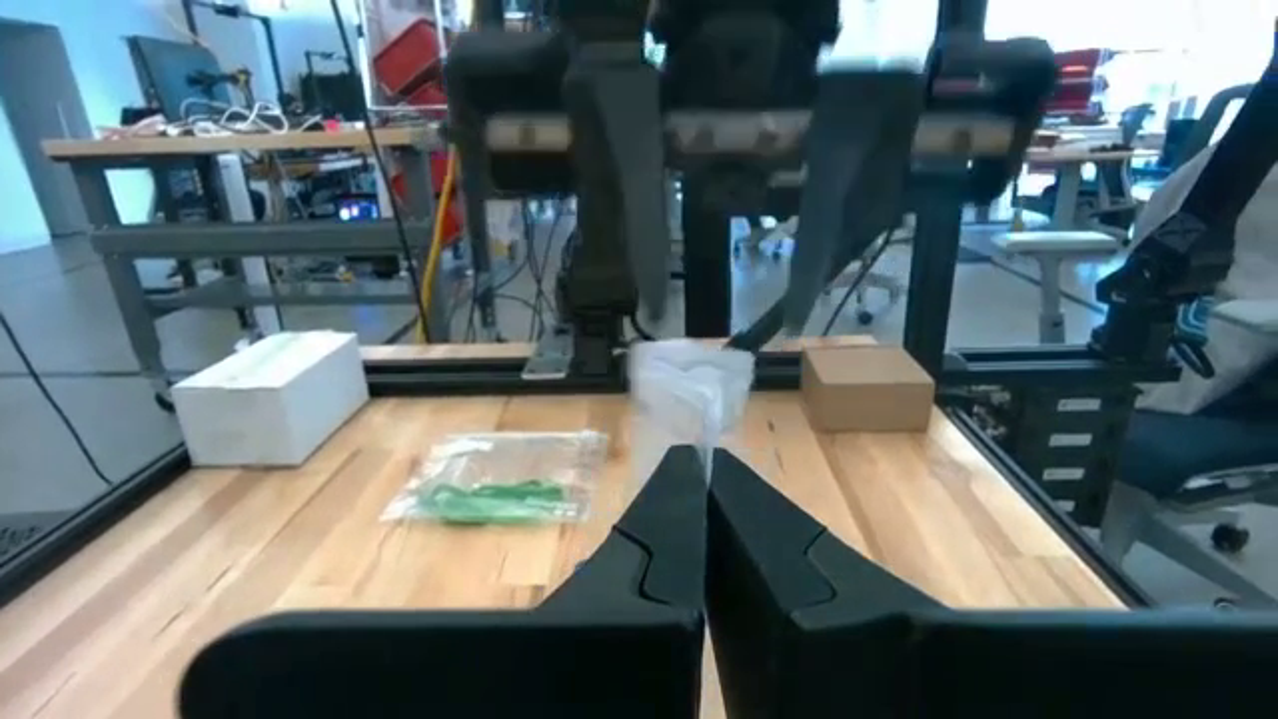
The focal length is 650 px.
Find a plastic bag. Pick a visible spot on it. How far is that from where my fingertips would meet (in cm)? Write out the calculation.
Where the fingertips would meet: at (704, 479), depth ≈ 11.0 cm
Plastic bag: at (500, 478), depth ≈ 56.1 cm
Ahead = object depth - fingertip depth = 56.1 - 11.0 = 45.1 cm
Right of the fingertips ≈ -13.5 cm
Down from the fingertips ≈ 7.8 cm
Distance = sqrt(ahead^2 + right^2 + down^2) = sqrt(45.1^2 + (-13.5)^2 + 7.8^2) = 47.7 cm
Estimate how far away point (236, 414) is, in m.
0.575
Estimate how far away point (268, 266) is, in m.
3.014
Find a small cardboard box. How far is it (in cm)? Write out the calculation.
Location: (867, 386)
Opposite edges: (801, 388), (933, 388)
Size in the image = 933 - 801 = 132 px
Real size ≈ 12.4 cm
Depth = focal length * real size / size in the image = 650 * 12.4 / 132 = 61.1 cm
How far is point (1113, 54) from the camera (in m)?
4.033
